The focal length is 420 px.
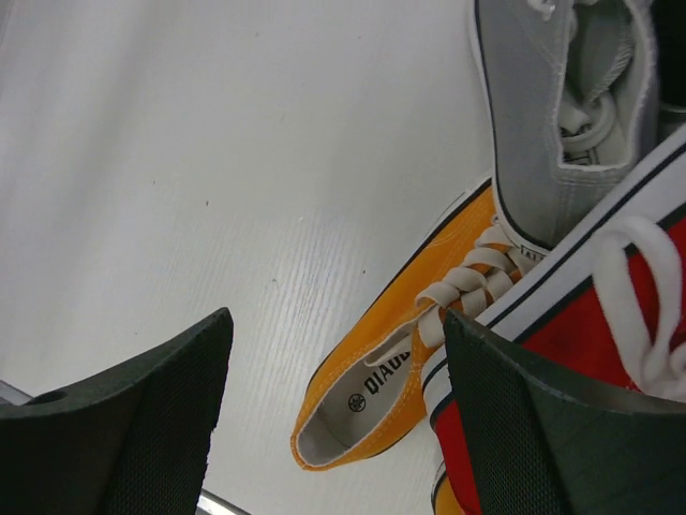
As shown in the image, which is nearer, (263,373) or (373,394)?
(373,394)

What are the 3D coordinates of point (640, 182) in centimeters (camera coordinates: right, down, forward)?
(9.5, -2.4, 13.2)

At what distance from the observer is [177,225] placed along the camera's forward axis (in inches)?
13.17

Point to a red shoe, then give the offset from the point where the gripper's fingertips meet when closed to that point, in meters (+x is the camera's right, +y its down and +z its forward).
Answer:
(600, 343), offset (0.090, 0.008, -0.008)

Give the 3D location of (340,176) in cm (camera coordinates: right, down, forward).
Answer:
(-0.1, -5.9, 30.1)

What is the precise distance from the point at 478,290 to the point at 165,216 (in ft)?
0.825

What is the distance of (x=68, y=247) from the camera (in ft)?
1.192

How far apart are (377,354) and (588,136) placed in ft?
0.502

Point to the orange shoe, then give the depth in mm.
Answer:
(397, 370), 263 mm

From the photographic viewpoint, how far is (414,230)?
285 millimetres

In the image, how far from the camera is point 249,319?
31.3cm

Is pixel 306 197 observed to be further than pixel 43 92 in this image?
No

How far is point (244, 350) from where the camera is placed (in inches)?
12.30

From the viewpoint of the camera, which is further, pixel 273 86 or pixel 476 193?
pixel 273 86

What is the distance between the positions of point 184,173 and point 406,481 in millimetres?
280

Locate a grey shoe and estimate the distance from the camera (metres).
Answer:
(546, 140), 0.177 metres

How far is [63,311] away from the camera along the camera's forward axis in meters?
0.360

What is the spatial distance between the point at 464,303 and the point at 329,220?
126mm

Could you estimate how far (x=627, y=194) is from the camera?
0.442 feet

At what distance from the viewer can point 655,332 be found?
0.430ft
